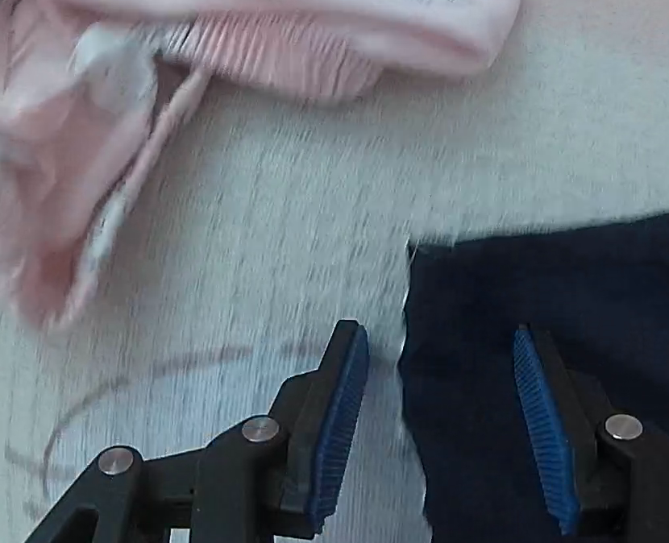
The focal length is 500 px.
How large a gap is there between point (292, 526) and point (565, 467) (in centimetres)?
4.2

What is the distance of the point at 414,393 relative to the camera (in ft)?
0.393

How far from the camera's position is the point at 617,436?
6.4 cm

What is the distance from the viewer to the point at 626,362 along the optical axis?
0.111 m

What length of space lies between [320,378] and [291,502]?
0.093ft

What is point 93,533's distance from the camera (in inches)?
2.46

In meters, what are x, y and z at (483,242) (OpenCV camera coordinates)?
(0.038, -0.007, 0.124)

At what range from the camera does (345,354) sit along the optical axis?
101 millimetres

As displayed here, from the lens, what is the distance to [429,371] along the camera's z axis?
4.67 inches

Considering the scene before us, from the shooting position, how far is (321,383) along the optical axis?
90 mm

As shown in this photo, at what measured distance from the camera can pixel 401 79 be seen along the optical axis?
12.8 cm

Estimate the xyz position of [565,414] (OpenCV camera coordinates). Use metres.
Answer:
(0.037, 0.025, 0.074)

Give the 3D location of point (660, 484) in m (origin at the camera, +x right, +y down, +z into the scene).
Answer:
(0.043, 0.032, 0.054)

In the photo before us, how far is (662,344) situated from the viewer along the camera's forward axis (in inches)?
4.37
